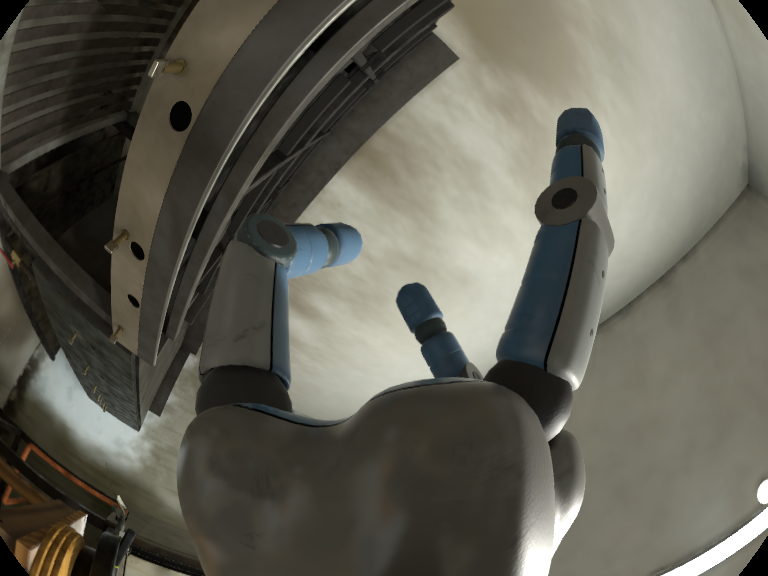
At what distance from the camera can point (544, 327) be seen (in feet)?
0.163

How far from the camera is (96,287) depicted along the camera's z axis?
12.81 inches

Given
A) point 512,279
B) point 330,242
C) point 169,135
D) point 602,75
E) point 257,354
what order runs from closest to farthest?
1. point 257,354
2. point 330,242
3. point 169,135
4. point 602,75
5. point 512,279

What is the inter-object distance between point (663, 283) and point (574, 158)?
71.21 inches

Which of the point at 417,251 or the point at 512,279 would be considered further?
the point at 512,279

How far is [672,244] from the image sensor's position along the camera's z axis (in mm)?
891

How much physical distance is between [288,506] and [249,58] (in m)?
0.226

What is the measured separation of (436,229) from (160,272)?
33.49 inches

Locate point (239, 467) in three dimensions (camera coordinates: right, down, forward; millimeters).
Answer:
(-22, 27, 31)

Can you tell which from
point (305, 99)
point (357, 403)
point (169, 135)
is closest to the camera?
point (169, 135)

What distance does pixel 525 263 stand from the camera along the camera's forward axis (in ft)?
3.356

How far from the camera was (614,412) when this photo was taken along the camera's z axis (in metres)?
0.936

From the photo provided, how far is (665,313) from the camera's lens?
929mm

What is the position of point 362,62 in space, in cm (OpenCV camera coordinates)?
(-2.5, -26.7, 24.9)

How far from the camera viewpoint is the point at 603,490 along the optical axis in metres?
0.738

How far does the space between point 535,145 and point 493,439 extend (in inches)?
38.54

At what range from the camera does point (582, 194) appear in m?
0.058

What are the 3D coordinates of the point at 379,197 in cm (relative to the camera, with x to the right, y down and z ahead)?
(-1.5, -29.8, 87.4)

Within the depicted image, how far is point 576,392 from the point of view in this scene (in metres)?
1.173

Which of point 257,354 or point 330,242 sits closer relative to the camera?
point 257,354

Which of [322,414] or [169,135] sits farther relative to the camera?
[322,414]

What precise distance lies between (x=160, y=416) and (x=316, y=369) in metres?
1.055

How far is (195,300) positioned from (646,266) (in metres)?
1.921
